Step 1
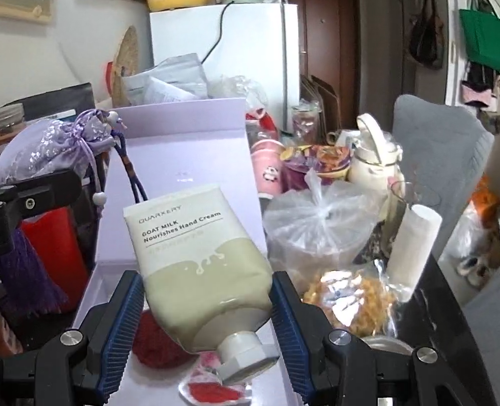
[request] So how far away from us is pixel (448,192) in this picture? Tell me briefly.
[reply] Looks like 56.4 cm.
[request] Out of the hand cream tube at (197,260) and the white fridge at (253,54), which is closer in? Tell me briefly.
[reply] The nearer one is the hand cream tube.
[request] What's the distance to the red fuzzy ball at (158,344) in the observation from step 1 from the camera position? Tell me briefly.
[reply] It's 27.0 cm away.
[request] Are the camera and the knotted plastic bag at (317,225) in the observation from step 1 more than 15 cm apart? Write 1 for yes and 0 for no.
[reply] 1
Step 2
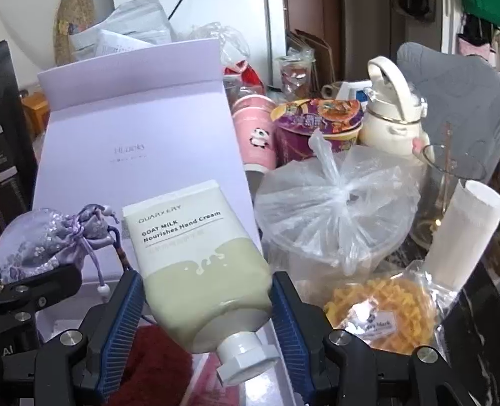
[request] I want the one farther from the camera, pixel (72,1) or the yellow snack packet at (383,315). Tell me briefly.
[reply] It's pixel (72,1).
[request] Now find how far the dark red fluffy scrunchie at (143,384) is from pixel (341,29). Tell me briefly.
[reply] My estimate is 394.4 cm.
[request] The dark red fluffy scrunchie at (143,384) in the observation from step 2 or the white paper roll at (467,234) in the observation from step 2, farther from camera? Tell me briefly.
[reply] the white paper roll
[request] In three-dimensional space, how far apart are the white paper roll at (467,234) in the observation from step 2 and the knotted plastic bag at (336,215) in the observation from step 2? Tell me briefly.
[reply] Estimated: 12.7 cm.
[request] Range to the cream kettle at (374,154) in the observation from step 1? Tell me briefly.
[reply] That's 49.2 cm.
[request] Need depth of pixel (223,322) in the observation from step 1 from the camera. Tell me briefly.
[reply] I'd estimate 10.1 cm.
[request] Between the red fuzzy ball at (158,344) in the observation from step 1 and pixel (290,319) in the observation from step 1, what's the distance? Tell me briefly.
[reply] Roughly 23.3 cm in a straight line.
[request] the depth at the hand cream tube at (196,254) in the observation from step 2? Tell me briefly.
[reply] About 12.0 cm.
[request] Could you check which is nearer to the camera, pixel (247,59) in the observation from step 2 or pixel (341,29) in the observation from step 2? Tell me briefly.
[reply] Pixel (247,59) in the observation from step 2 is closer.
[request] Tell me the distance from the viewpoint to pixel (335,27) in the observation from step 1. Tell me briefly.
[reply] About 328.8 cm.
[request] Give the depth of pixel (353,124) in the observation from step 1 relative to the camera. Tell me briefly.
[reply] I'd estimate 384.8 cm.
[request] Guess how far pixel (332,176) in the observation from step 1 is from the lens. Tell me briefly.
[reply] Close to 50.8 cm.
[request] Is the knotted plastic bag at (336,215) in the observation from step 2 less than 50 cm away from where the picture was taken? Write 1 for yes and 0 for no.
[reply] 1
